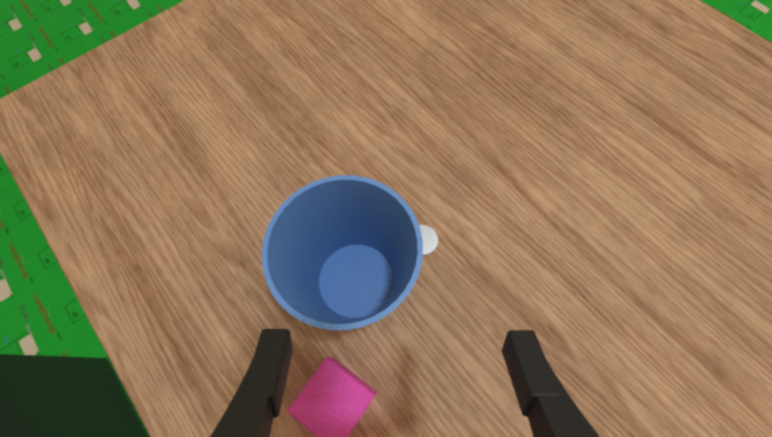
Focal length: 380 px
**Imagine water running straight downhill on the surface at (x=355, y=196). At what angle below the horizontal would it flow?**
81°

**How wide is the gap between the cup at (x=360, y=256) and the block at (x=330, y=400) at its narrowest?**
2 centimetres

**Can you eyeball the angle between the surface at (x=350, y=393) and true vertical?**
90°

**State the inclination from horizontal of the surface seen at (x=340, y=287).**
0°

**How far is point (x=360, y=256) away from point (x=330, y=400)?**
11 centimetres

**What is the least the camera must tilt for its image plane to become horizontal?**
22°

